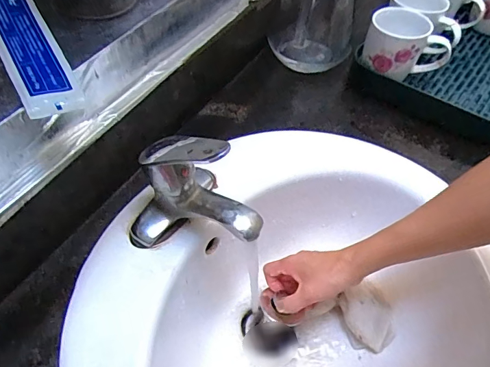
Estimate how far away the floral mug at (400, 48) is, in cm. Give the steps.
Endpoints: (361, 47), (452, 47)
Actual size: about 13.1 cm
Apparent size = 452 - 361 = 91 px
Focal length: about 410 px
Depth = focal length * actual size / apparent size = 410 * 13.1 / 91 = 59.0 cm
